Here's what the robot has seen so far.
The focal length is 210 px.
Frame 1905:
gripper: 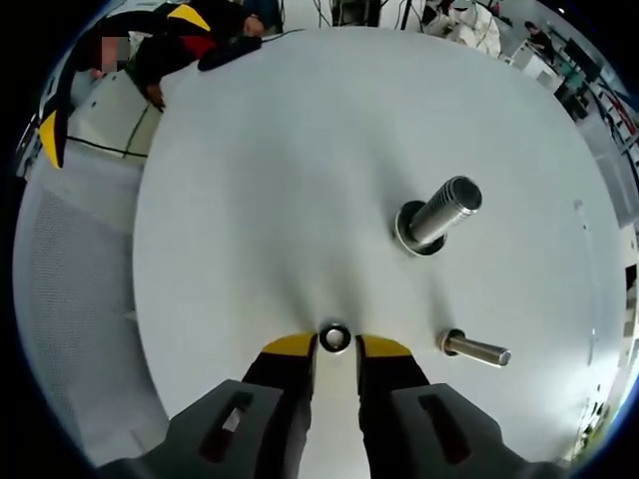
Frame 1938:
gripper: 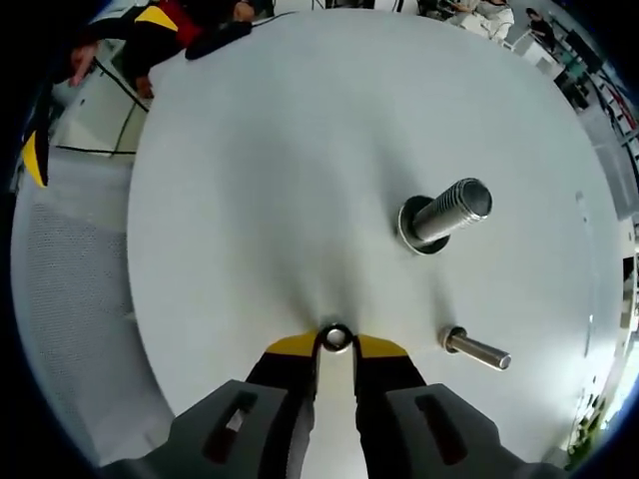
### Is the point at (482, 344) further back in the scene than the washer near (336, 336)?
nope

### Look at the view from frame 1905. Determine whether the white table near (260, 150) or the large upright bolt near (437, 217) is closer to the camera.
large upright bolt

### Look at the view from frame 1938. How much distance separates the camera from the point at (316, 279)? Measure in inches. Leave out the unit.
5.0

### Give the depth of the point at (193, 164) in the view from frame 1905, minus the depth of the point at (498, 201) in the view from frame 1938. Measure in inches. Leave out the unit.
0.9

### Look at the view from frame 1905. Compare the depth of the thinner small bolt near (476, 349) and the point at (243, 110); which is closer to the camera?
thinner small bolt near (476, 349)

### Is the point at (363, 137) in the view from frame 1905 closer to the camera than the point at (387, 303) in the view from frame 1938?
nope

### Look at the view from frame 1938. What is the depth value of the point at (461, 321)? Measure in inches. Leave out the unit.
4.7

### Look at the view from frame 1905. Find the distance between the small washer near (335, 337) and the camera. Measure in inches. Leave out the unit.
4.7

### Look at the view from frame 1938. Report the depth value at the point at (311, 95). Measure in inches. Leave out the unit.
5.9

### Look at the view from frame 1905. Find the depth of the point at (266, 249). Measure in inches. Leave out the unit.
5.3

